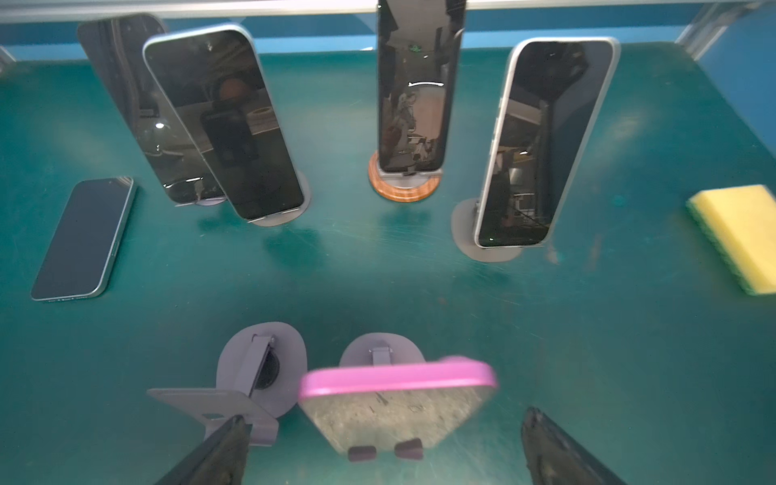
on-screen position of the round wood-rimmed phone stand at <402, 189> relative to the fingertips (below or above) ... above
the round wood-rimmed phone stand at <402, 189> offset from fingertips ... 2.7 cm right, 2.1 cm up, 26.0 cm forward
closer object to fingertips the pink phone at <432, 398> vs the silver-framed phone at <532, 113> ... the pink phone
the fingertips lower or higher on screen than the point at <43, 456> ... higher
